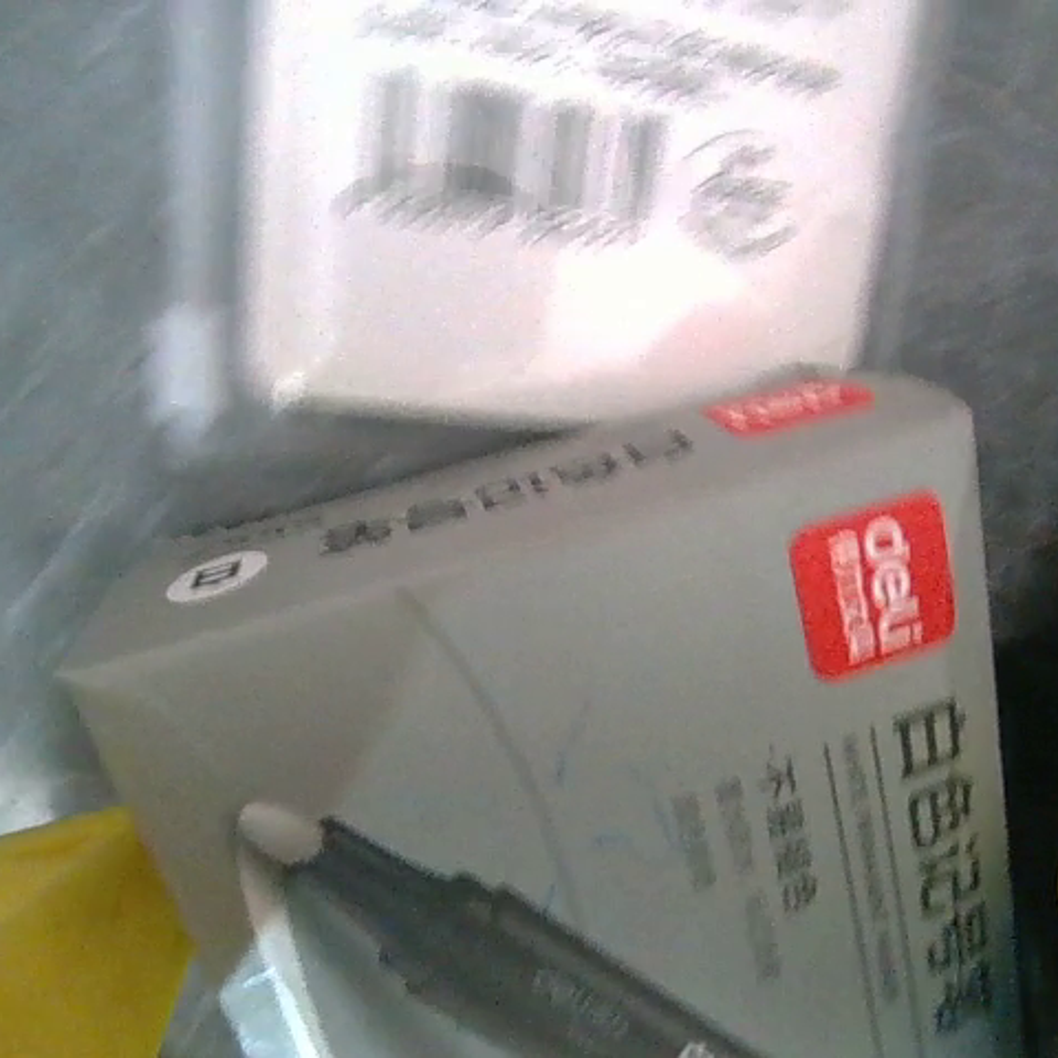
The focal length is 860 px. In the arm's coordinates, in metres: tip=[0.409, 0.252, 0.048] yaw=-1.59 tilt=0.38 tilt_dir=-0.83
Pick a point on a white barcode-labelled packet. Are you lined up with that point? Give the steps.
White barcode-labelled packet: pixel (563, 199)
Spot straight below the gripper: (640, 845)
Gap right in the image ≈ -0.003 m
Gap up in the image ≈ 0.070 m
Image right, in the arm's axes = (cos(yaw), sin(yaw)) = (cos(-1.59), sin(-1.59)) = (-0.019, -1.000)
Image up, in the arm's axes = (-sin(yaw), cos(yaw)) = (1.000, -0.019)
Move = gap right * image right + gap up * image up = -0.003 * (-0.019, -1.000) + 0.070 * (1.000, -0.019) = (0.070, 0.002) m
Target = tip + move = (0.409, 0.252) + (0.070, 0.002) = (0.479, 0.254) m
Distance to move = sqrt(0.070^2 + 0.002^2) = 0.070 m
Lined up (within 0.02 m)? 0.070 >= 0.02, so no
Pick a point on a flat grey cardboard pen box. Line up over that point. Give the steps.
Flat grey cardboard pen box: pixel (585, 728)
Spot straight below the gripper: (640, 845)
Gap right in the image ≈ -0.008 m
Gap up in the image ≈ 0.020 m
Image right, in the arm's axes = (cos(yaw), sin(yaw)) = (cos(-1.59), sin(-1.59)) = (-0.019, -1.000)
Image up, in the arm's axes = (-sin(yaw), cos(yaw)) = (1.000, -0.019)
Move = gap right * image right + gap up * image up = -0.008 * (-0.019, -1.000) + 0.020 * (1.000, -0.019) = (0.020, 0.008) m
Target = tip + move = (0.409, 0.252) + (0.020, 0.008) = (0.429, 0.260) m
Distance to move = sqrt(0.020^2 + 0.008^2) = 0.022 m
Lined up before moving (within 0.02 m)? 0.022 >= 0.02, so no
